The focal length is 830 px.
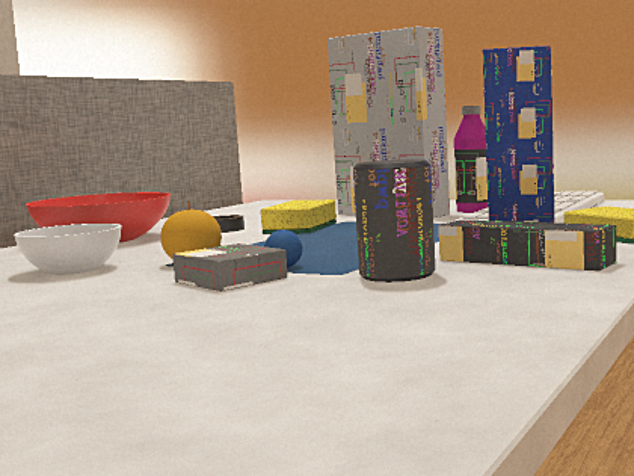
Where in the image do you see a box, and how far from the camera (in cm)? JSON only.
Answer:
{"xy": [520, 133], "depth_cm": 86.4}

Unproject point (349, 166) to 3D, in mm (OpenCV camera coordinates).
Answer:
(52, -113, 1326)

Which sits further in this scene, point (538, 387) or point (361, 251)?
point (361, 251)

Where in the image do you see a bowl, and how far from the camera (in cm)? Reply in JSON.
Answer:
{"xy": [123, 213], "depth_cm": 112.6}

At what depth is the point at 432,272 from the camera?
2.570 ft

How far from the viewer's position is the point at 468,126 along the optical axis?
1263mm

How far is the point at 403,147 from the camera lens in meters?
1.238

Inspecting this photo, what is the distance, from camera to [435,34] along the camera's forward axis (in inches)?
47.81

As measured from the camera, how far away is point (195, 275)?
81.4 cm

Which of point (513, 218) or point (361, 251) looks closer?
point (361, 251)

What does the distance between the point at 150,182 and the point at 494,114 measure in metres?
0.804

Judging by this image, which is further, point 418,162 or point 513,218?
point 513,218

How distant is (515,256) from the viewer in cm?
80.7

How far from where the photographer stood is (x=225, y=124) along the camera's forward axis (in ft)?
5.542

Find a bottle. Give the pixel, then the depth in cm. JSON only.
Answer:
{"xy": [470, 162], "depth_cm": 126.1}

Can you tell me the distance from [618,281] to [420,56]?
1.935 ft

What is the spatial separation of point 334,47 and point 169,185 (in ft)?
1.412

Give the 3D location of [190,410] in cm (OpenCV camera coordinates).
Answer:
(-6.7, 9.3, 46.2)

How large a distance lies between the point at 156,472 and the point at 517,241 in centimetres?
50.9

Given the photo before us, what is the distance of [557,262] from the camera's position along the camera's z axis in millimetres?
778
